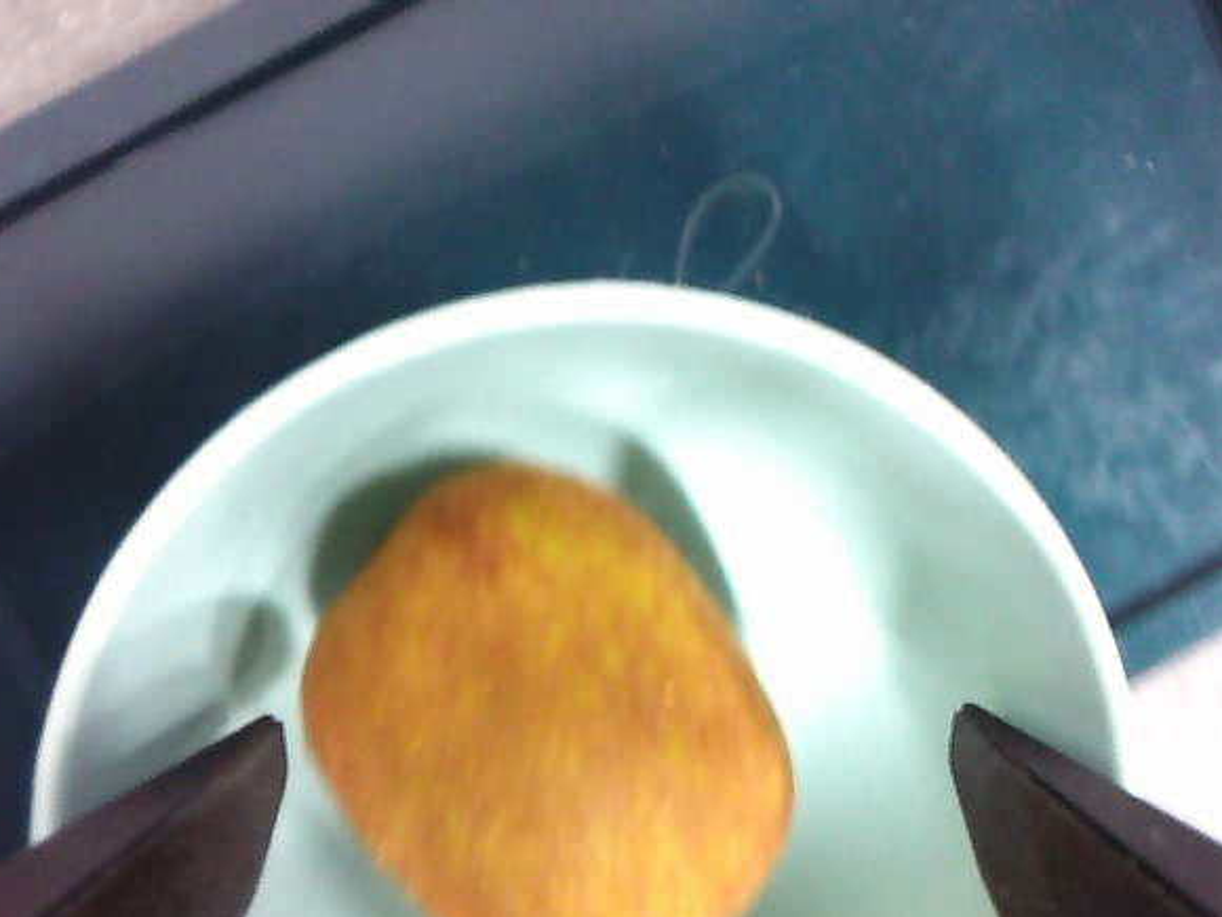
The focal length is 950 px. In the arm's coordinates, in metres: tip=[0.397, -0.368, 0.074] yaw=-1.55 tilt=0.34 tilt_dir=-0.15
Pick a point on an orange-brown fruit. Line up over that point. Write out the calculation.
Orange-brown fruit: at (548, 743)
Going straight down, the gripper lands at: (630, 737)
Offset right in the image ≈ -0.010 m
Offset up in the image ≈ 0.001 m
Image right, in the arm's axes = (cos(yaw), sin(yaw)) = (cos(-1.55), sin(-1.55)) = (0.021, -1.000)
Image up, in the arm's axes = (-sin(yaw), cos(yaw)) = (1.000, 0.021)
Move = offset right * image right + offset up * image up = -0.010 * (0.021, -1.000) + 0.001 * (1.000, 0.021) = (0.001, 0.010) m
Goal = tip + move = (0.397, -0.368) + (0.001, 0.010) = (0.398, -0.358) m
Distance to move = sqrt(0.001^2 + 0.010^2) = 0.010 m
Lined up before moving (within 0.02 m)? 0.010 < 0.02, so yes
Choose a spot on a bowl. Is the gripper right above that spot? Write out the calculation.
Bowl: at (898, 584)
Going straight down, the gripper lands at: (630, 737)
Offset right in the image ≈ 0.041 m
Offset up in the image ≈ 0.017 m
Image right, in the arm's axes = (cos(yaw), sin(yaw)) = (cos(-1.55), sin(-1.55)) = (0.021, -1.000)
Image up, in the arm's axes = (-sin(yaw), cos(yaw)) = (1.000, 0.021)
Move = offset right * image right + offset up * image up = 0.041 * (0.021, -1.000) + 0.017 * (1.000, 0.021) = (0.018, -0.041) m
Goal = tip + move = (0.397, -0.368) + (0.018, -0.041) = (0.415, -0.409) m
Distance to move = sqrt(0.018^2 + (-0.041)^2) = 0.045 m
Lined up (within 0.02 m)? 0.045 >= 0.02, so no
